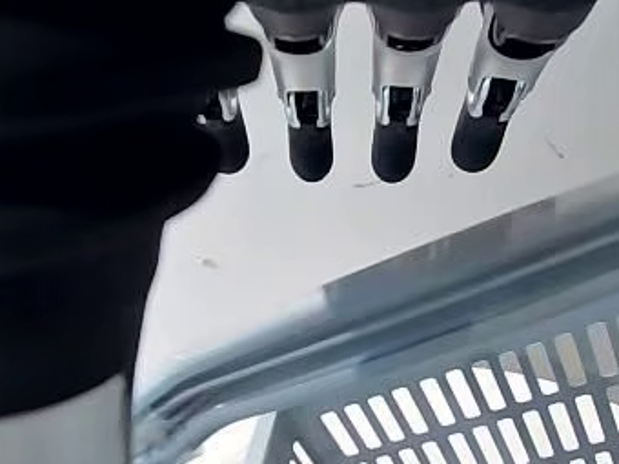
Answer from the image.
How far apart are point (527, 66) and point (534, 404) in real space, point to point (centimetres)? -> 22.0
Work out how far point (141, 282) is from the camera's viewpoint. (in centimetres) -> 7.7
Which of point (534, 404) or point (390, 73) is the shorter distance from the camera? -> point (390, 73)
Depth ordering question: point (527, 66) in front of point (492, 444) relative to the camera? -> yep
